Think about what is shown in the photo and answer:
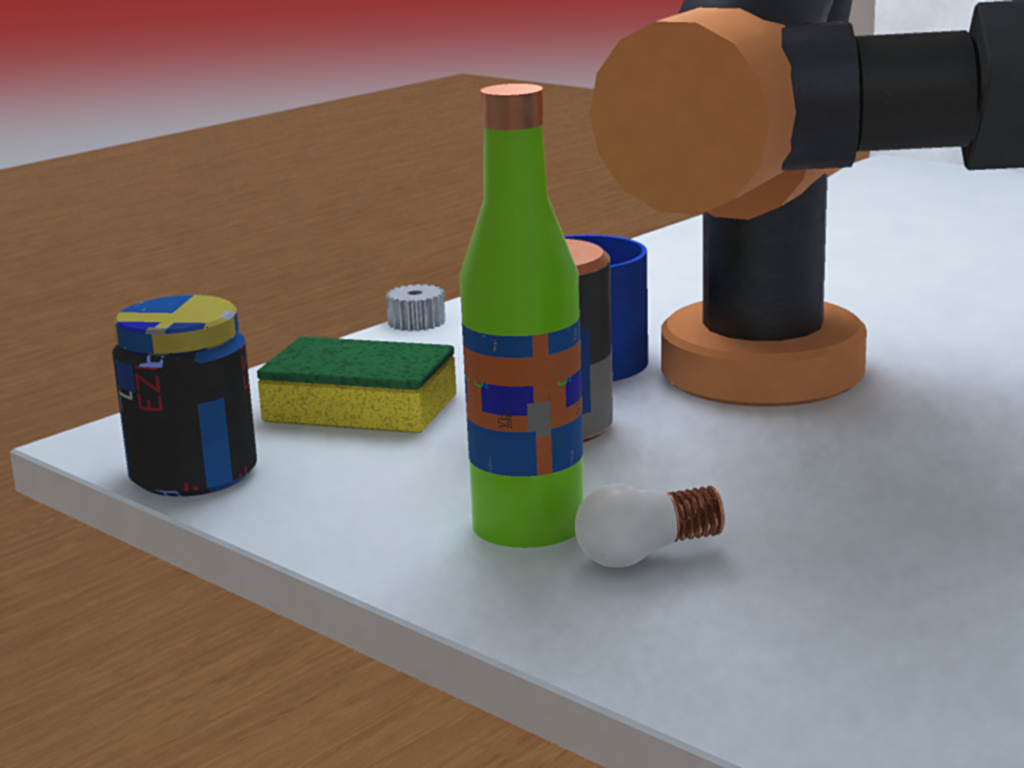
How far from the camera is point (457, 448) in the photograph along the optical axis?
96.8 centimetres

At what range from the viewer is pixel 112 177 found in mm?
5483

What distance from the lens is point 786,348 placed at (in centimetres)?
100.9

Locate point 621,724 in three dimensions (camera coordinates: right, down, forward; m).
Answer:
(0.046, 0.143, 0.682)

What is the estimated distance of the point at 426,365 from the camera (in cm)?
100.7

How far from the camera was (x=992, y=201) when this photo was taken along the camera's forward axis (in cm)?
147.5

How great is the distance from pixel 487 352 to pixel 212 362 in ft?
0.57

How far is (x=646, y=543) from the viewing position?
796mm

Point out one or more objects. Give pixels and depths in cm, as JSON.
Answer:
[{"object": "sponge", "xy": [357, 384], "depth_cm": 99.2}, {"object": "gear", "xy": [415, 307], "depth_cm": 117.6}]

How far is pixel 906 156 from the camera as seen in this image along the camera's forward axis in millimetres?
1658

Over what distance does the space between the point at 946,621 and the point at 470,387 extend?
25.8cm

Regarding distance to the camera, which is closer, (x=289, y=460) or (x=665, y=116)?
(x=665, y=116)

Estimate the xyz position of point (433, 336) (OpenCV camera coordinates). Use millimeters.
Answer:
(-57, -34, 1170)

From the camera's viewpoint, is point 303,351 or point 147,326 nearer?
point 147,326

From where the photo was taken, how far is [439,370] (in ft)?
3.34

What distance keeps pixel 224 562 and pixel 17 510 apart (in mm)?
2167

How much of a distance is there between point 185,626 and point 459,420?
61.54 inches

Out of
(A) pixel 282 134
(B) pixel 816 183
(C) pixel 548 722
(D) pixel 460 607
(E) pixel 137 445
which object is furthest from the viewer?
(A) pixel 282 134
